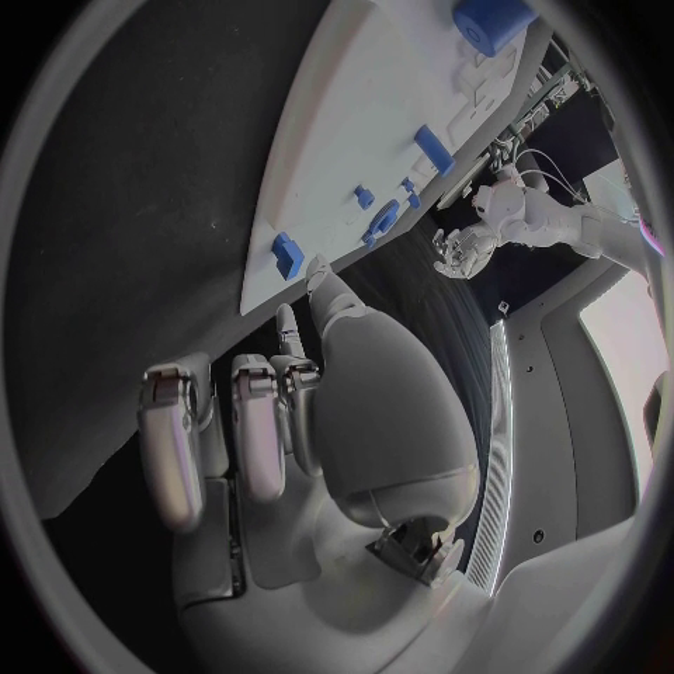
Input: Estimate the real-world distance between point (327, 174) and point (409, 187).
Output: 195 millimetres
Input: I want to know how far point (254, 215) is from the camera.
Output: 111 millimetres
Input: Along the viewing direction, how far away is point (205, 209)?
Output: 79 millimetres
Input: what is distance of point (281, 166) to the camera
Output: 82 millimetres
Input: Order point (448, 315) and point (409, 187) by distance to the camera: which is closest?
Output: point (409, 187)
Input: What's the range from the camera to point (327, 174)?
Output: 100 millimetres
